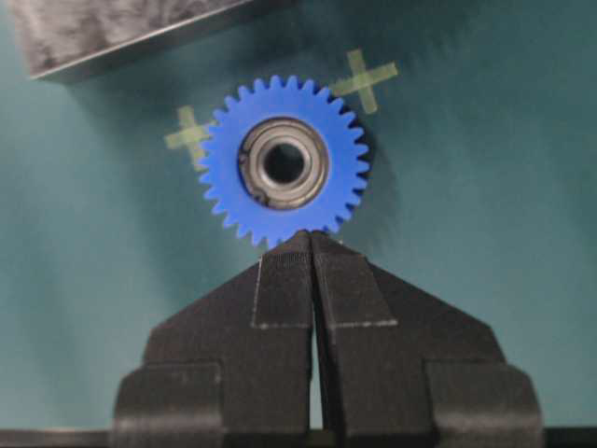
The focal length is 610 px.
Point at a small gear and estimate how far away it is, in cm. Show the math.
Pixel: (284, 161)
Endpoints: (199, 178), (357, 141)
Size in the image = sqrt((357 - 199)^2 + (178 - 141)^2) = 162 px
Actual size ≈ 5.9 cm
Distance = focal length * actual size / size in the image = 610 * 5.9 / 162 = 22.2 cm
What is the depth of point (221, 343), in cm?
9.0
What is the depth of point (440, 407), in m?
0.08
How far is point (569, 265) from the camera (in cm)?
22.4
